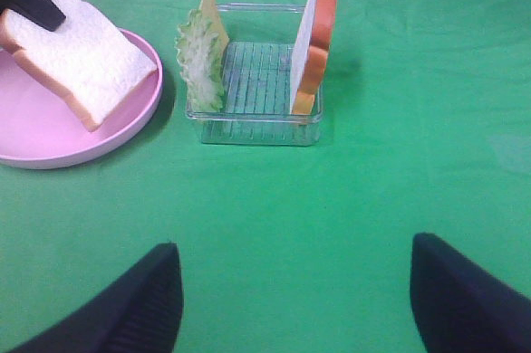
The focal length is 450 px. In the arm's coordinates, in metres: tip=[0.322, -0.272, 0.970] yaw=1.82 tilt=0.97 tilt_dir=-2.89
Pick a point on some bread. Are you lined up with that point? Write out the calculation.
Bread: at (85, 62)
Going straight down, the gripper lands: below the picture
Gap right in the picture: about -0.193 m
Gap up in the picture: about 0.287 m
Picture right, in the arm's axes = (cos(yaw), sin(yaw)) = (cos(1.82), sin(1.82)) = (-0.247, 0.969)
Picture up, in the arm's axes = (-sin(yaw), cos(yaw)) = (-0.969, -0.247)
Move = gap right * picture right + gap up * picture up = -0.193 * (-0.247, 0.969) + 0.287 * (-0.969, -0.247) = (-0.230, -0.258) m
Target = tip + move = (0.322, -0.272) + (-0.230, -0.258) = (0.092, -0.530) m
Distance to move = sqrt((-0.230)^2 + (-0.258)^2) = 0.346 m
Lined up (within 0.02 m)? 0.346 >= 0.02, so no
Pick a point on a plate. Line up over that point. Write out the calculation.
Plate: at (43, 136)
Going straight down, the gripper lands: below the picture
Gap right in the picture: about -0.241 m
Gap up in the picture: about 0.236 m
Picture right, in the arm's axes = (cos(yaw), sin(yaw)) = (cos(1.82), sin(1.82)) = (-0.247, 0.969)
Picture up, in the arm's axes = (-sin(yaw), cos(yaw)) = (-0.969, -0.247)
Move = gap right * picture right + gap up * picture up = -0.241 * (-0.247, 0.969) + 0.236 * (-0.969, -0.247) = (-0.169, -0.292) m
Target = tip + move = (0.322, -0.272) + (-0.169, -0.292) = (0.153, -0.564) m
Distance to move = sqrt((-0.169)^2 + (-0.292)^2) = 0.337 m
Already lined up (within 0.02 m)? 0.337 >= 0.02, so no
